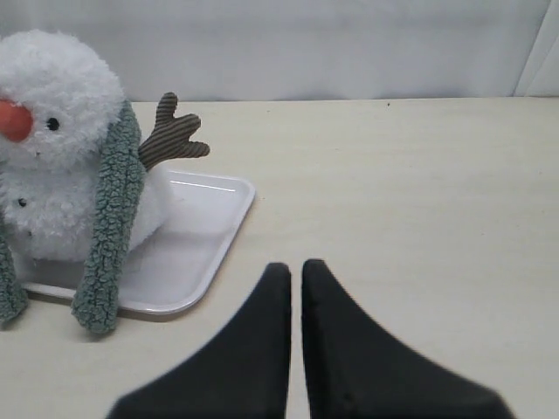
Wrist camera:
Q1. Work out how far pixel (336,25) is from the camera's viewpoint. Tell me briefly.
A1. Pixel (336,25) is at a depth of 0.631 metres.

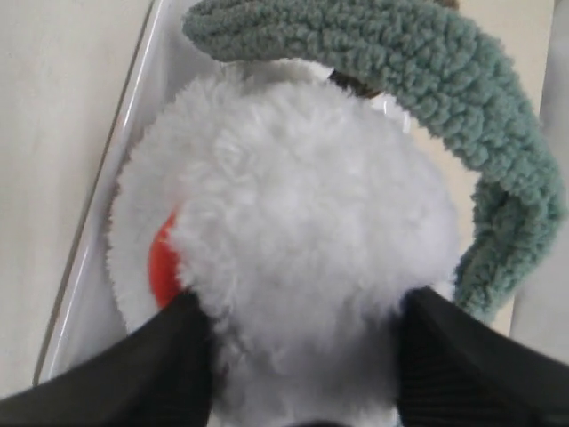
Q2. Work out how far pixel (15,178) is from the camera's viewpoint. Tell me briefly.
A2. Pixel (15,178) is at a depth of 0.210 metres.

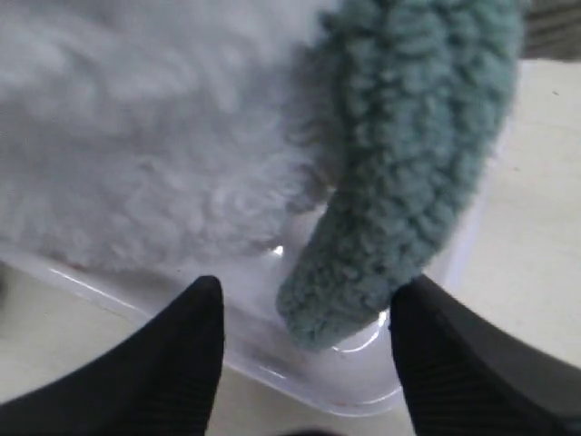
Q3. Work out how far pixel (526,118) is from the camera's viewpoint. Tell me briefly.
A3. Pixel (526,118) is at a depth of 0.201 metres.

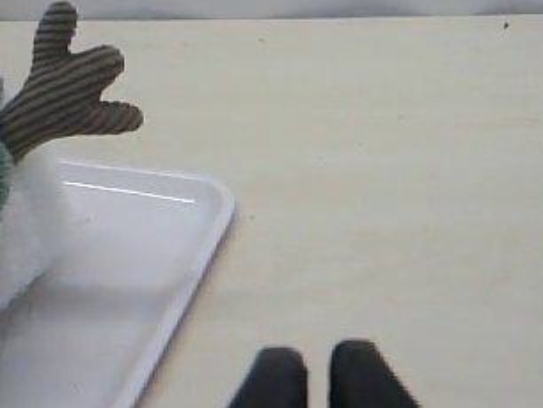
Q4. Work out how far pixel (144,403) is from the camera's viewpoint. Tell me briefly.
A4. Pixel (144,403) is at a depth of 0.362 metres.

